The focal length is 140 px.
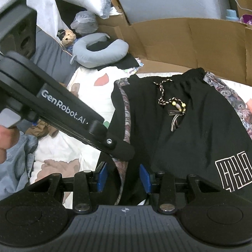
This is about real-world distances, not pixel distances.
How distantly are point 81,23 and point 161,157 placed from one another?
80.4 cm

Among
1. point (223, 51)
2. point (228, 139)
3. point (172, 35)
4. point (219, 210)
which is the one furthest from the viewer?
point (172, 35)

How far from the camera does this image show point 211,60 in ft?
1.462

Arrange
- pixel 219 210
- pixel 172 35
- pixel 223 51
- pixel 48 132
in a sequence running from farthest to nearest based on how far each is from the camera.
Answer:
pixel 48 132, pixel 172 35, pixel 223 51, pixel 219 210

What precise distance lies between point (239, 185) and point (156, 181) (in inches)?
10.15

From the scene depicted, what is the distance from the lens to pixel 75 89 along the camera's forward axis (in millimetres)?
715

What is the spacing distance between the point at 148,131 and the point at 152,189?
309 mm

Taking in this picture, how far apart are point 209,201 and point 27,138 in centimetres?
77.5

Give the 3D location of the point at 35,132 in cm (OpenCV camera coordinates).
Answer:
(-46.5, 2.9, 63.4)

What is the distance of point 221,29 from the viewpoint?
0.313m

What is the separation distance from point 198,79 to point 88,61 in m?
0.536

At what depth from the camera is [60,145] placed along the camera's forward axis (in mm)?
560

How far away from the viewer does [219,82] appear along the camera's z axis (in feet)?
1.259

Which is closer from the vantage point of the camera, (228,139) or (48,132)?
(228,139)

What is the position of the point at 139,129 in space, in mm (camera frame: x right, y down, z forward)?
(38, 9, 415)

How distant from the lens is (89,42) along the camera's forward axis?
72.4 cm

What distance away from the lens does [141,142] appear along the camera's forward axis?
0.382 m

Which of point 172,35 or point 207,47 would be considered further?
point 172,35

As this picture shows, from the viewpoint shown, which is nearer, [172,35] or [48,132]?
[172,35]

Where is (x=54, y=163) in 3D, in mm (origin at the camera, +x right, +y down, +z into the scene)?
(-282, 145, 501)

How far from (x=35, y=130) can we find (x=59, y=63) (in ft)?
1.263

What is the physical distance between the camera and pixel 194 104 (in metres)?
0.378

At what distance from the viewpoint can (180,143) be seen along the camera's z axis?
330 millimetres
